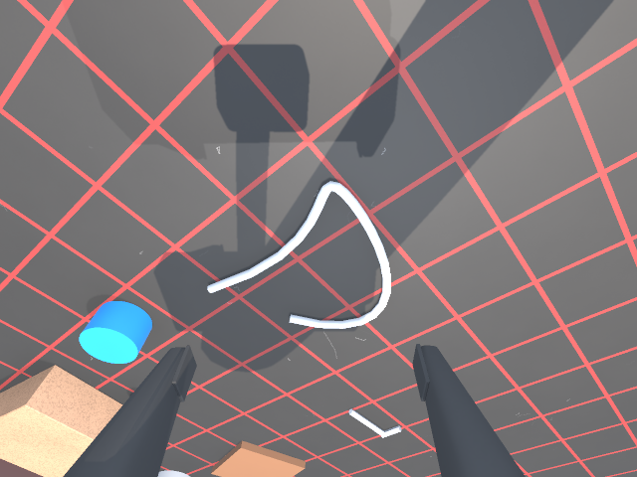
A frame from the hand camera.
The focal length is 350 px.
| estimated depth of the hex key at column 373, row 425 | 34.6 cm |
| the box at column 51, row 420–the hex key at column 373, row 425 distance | 28.2 cm |
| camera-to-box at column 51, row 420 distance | 29.1 cm |
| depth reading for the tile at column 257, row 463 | 39.3 cm |
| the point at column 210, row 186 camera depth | 20.4 cm |
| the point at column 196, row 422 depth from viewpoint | 36.0 cm |
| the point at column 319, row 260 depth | 23.3 cm |
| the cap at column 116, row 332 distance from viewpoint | 24.2 cm |
